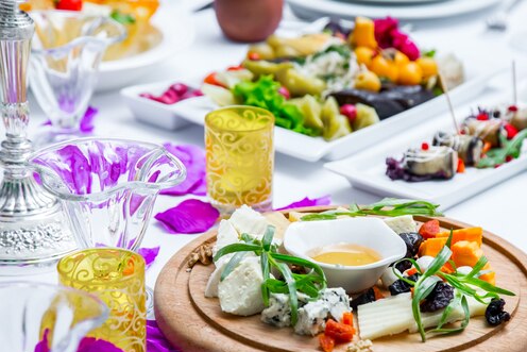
How long is the white serving platter at (300, 139) please, in metres?
Answer:
0.38 meters
Measured side to side, is the clear crystal glass at (107, 186) larger than 0.09 meters?
Answer:
Yes
Quick one: depth of the white serving platter at (300, 139), in metres?
Answer:
1.51 meters
What's the camera depth reading for the clear crystal glass at (107, 186), in metres?
Answer:
1.26 meters
I'm curious how long the green herb sprig at (381, 210) is. Give it in metres.
Answer:
0.12 meters
